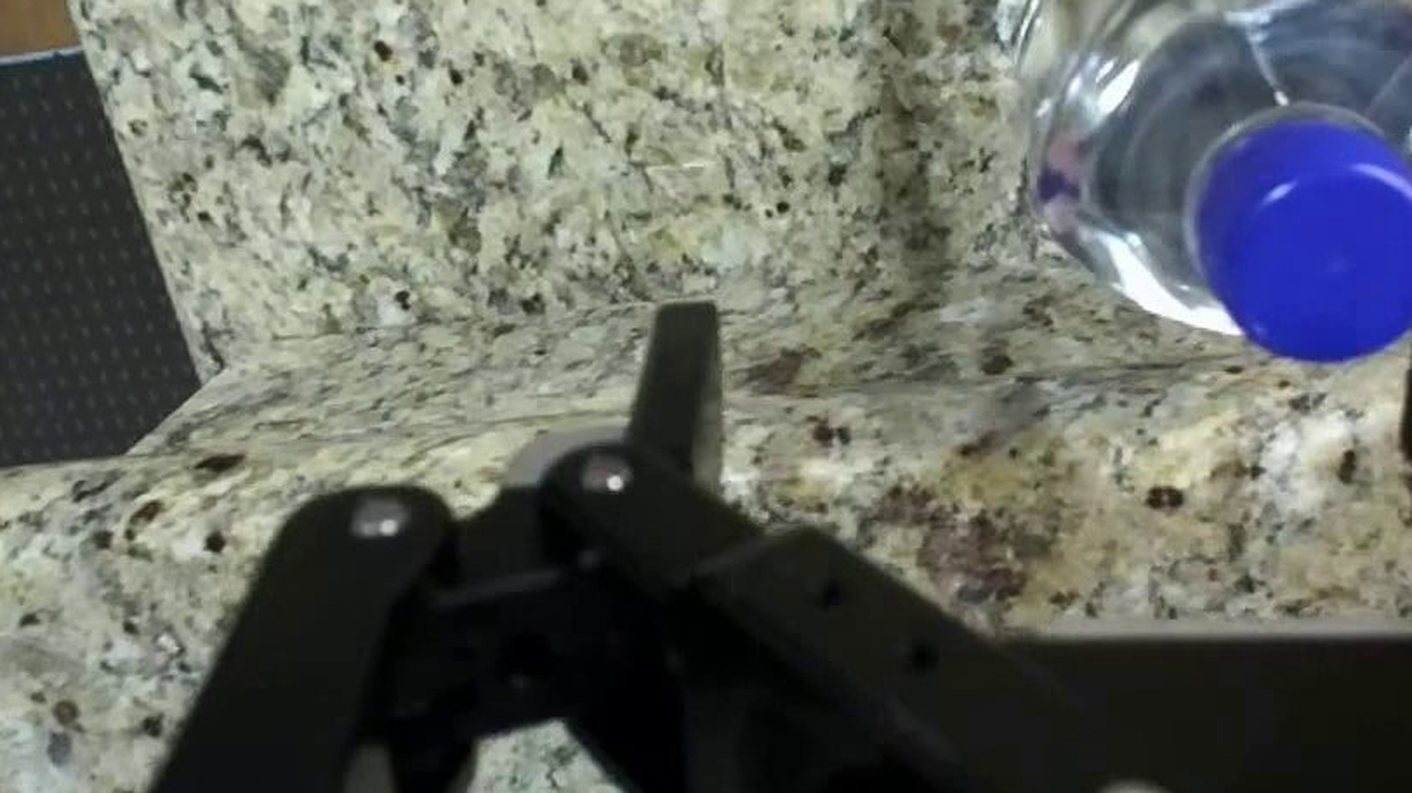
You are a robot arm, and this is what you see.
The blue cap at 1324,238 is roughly 0.033 m across.
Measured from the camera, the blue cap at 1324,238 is 0.162 m away.
